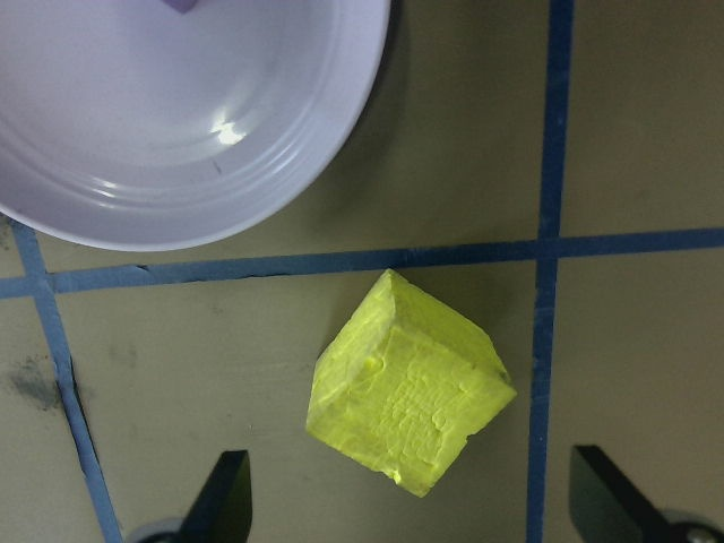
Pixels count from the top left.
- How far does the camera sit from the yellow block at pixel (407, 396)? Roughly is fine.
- 20 cm
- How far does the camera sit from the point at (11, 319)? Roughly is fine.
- 25 cm
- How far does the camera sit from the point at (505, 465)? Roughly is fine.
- 28 cm
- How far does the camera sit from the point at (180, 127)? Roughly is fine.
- 22 cm
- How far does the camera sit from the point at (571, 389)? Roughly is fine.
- 27 cm
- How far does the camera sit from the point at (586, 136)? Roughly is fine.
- 23 cm
